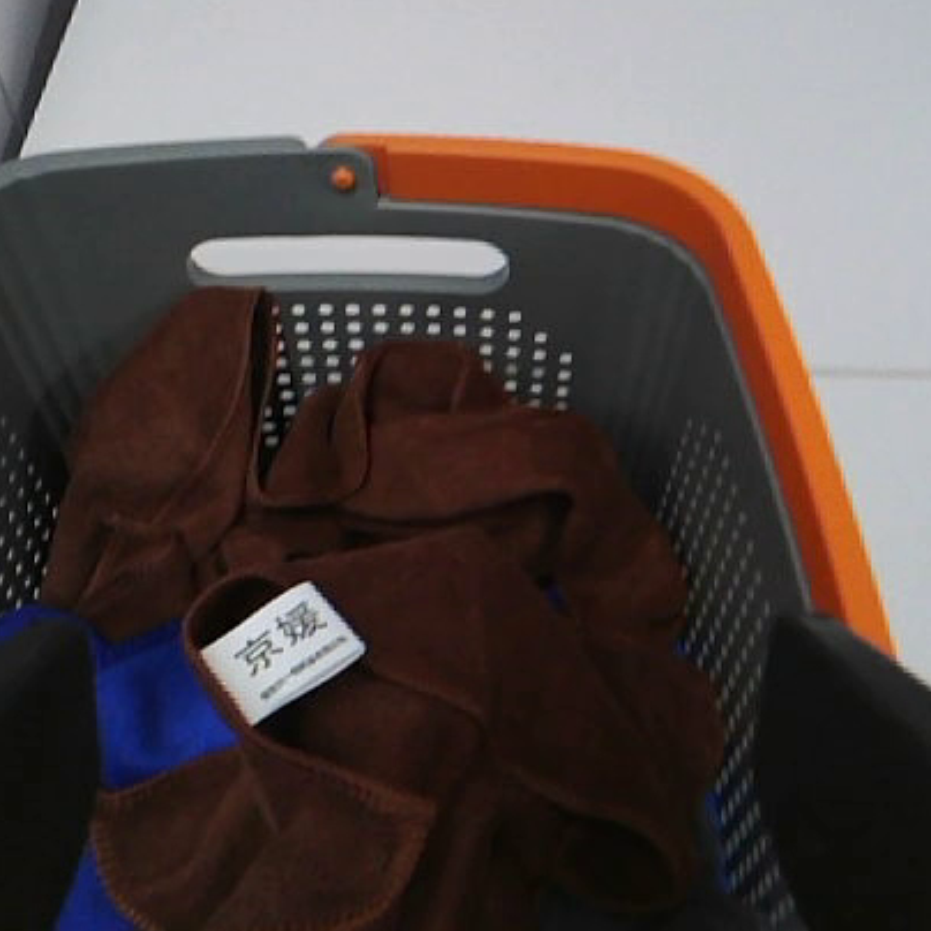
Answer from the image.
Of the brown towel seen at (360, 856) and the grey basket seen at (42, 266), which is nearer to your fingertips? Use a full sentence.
Between the grey basket and the brown towel seen at (360, 856), the end-of-arm tool is nearest to the brown towel.
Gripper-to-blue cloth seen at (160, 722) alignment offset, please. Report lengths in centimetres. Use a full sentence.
Depth aside, aligning with the blue cloth needs a move of 7.9 cm left and 14.5 cm down.
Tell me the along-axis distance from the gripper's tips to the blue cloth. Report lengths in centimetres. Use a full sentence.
The fingertips would come level with the blue cloth after a forward move of 19.3 cm.
